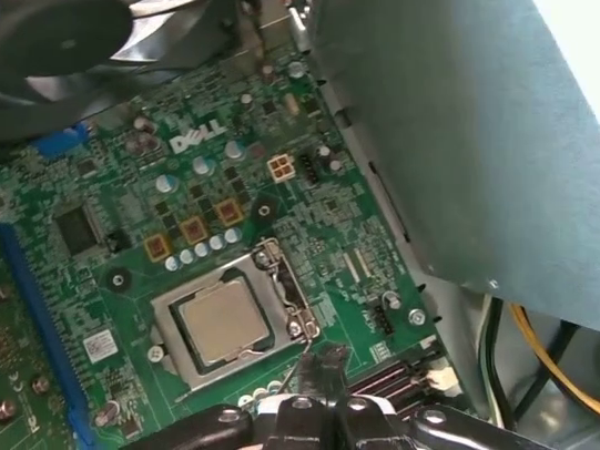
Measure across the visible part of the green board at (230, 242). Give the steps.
Real span ≈ 16.0 cm
Opposite edges: (54, 321), (366, 183)
Apparent span = sqrt((366 - 54)^2 + (321 - 183)^2) = 341 px
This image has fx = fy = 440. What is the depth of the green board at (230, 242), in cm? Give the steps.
Distance from the camera = focal length * real span / apparent span = 440 * 16.0 / 341 = 20.6 cm
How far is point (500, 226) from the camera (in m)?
0.122
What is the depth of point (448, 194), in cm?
14.8
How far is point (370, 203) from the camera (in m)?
0.212
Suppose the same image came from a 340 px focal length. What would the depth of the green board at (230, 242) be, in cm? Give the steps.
Distance from the camera = focal length * real span / apparent span = 340 * 16.0 / 341 = 16.0 cm
